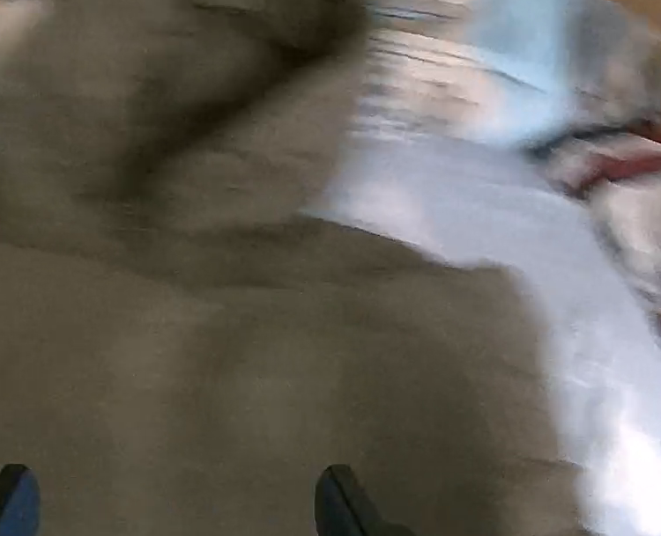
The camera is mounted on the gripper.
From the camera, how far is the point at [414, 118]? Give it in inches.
21.8 inches.

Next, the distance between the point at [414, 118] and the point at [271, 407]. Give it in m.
Somewhere around 0.407 metres.

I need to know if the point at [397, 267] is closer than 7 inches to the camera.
No

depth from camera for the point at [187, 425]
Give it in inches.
About 8.1 inches from the camera.

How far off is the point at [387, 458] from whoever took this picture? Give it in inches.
Depth: 9.4 inches.

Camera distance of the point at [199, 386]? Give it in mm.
Roughly 223 millimetres from the viewpoint.

